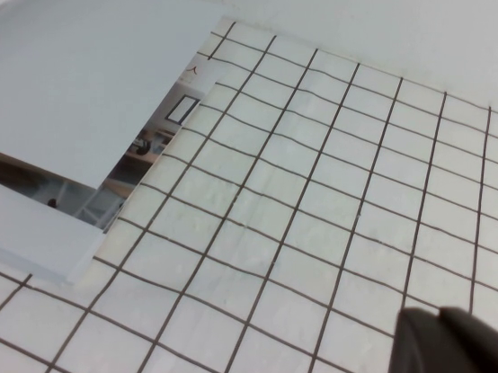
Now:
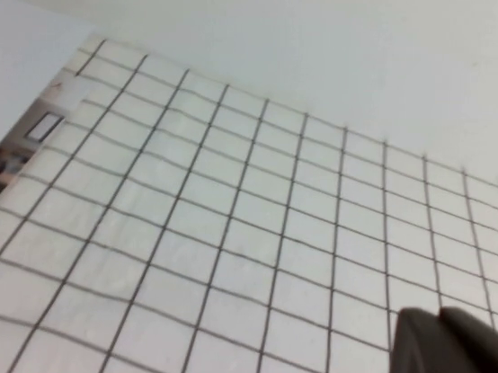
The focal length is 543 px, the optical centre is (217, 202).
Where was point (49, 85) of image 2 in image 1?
[186, 70]
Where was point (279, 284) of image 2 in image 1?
[414, 271]
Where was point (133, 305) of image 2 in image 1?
[268, 281]
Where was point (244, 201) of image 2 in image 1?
[378, 185]
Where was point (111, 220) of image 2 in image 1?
[245, 199]
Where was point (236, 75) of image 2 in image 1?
[370, 54]
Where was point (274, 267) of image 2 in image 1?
[410, 254]
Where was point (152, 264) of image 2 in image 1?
[285, 244]
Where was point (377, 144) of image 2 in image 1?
out of view
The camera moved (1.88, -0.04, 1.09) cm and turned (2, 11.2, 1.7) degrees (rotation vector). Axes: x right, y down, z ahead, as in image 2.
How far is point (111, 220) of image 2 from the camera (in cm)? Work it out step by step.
Match in image 1: (245, 199)
Lens distortion: small
Corrected for the turn = (245, 199) rotated by (-2, -11.2, -1.7) degrees = (138, 219)
Disparity in x = 138 − 111 = 27 px
Pixels from centre = 138 − 217 = -79 px
Depth = (focal length × move right − pixels from centre × move ahead) ÷ disparity = (543 × 1.88 − (-79) × 1.09) ÷ 27 = (1020.84 − (-86.11)) ÷ 27 = 1106.95 ÷ 27 = 41.0 cm
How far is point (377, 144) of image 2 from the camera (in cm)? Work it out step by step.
Match in image 1: out of view, so can't triangulate
Estimated depth ≈ 59.6 cm
